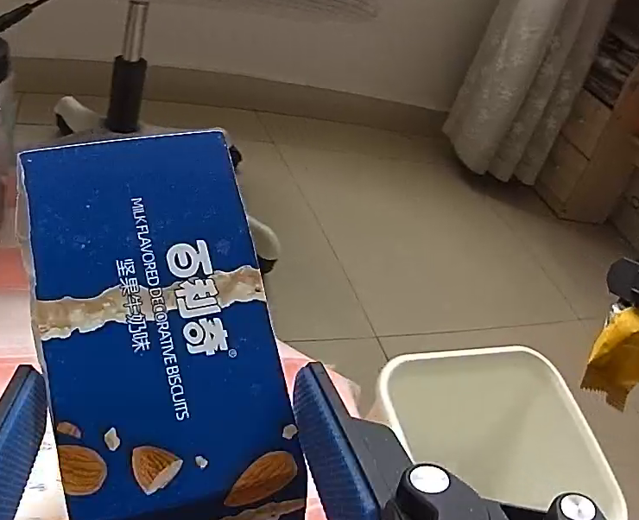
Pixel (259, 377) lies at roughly 11.9 cm from the camera.
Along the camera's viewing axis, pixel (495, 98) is 130.6 cm out.
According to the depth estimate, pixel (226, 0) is 44.3 cm from the camera.
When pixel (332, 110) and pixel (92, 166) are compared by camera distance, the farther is pixel (332, 110).
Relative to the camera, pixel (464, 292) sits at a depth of 104.5 cm.
